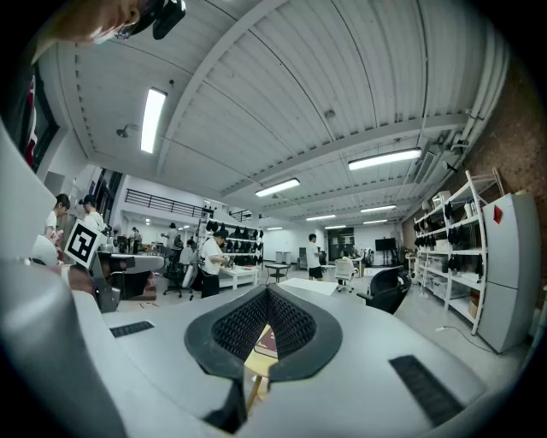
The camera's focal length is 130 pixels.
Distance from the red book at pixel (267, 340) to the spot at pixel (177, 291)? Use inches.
125.7 inches

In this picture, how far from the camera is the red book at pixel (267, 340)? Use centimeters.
50.8 centimeters

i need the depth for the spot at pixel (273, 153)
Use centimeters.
226.8 centimeters

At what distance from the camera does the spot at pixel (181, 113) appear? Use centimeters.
117.3 centimeters

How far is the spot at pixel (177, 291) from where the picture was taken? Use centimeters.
248.8 centimeters

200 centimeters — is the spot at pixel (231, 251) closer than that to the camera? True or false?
false

